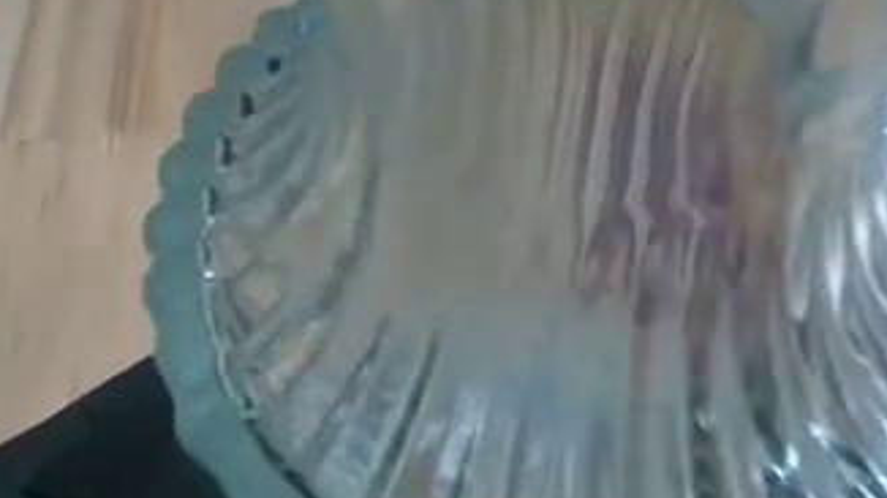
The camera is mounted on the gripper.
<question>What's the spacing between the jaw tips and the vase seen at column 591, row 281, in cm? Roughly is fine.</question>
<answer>Estimated at 5 cm.</answer>
